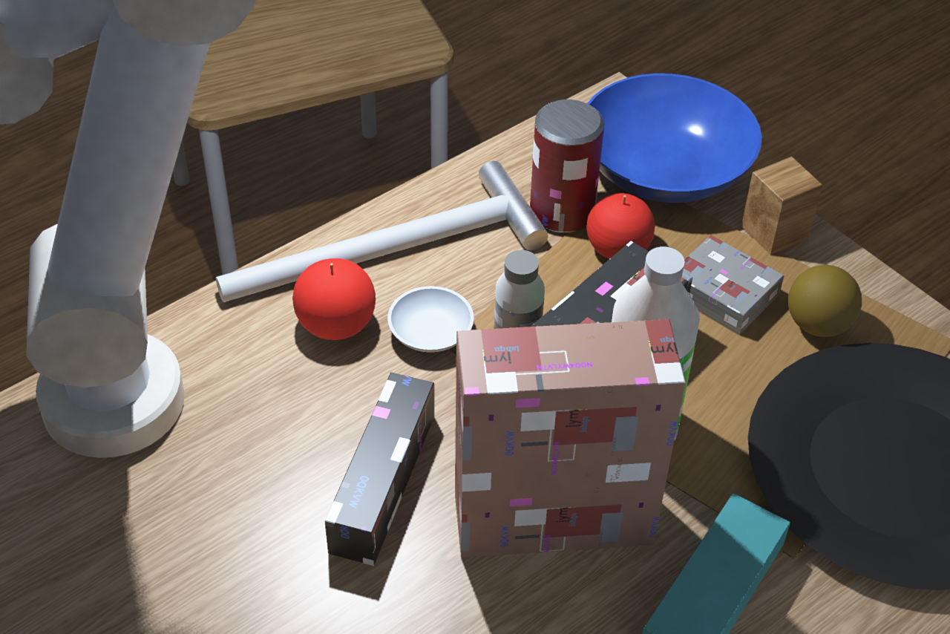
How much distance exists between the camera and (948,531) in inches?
46.74

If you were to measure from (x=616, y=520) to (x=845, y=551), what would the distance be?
0.623 ft

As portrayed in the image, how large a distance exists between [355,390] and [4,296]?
1436 millimetres

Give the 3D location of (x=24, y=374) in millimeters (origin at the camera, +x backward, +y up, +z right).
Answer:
(-2404, -97, -757)

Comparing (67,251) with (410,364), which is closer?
(67,251)

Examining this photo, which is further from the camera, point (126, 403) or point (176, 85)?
point (126, 403)

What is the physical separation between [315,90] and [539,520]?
3.985 feet

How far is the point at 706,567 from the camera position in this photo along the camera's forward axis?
1125 mm

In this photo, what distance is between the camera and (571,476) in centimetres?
109.9

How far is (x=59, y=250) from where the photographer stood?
3.638 feet

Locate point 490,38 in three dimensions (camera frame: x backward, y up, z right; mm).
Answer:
(-3058, 596, 33)

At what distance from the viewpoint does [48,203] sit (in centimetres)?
268.8

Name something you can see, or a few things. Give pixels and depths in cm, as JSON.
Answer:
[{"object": "box", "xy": [564, 435], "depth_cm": 105.9}]

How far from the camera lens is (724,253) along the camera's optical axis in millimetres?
1371

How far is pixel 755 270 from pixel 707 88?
0.249 metres

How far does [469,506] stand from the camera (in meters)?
1.116

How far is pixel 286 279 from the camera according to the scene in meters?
1.360

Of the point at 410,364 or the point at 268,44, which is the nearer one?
the point at 410,364
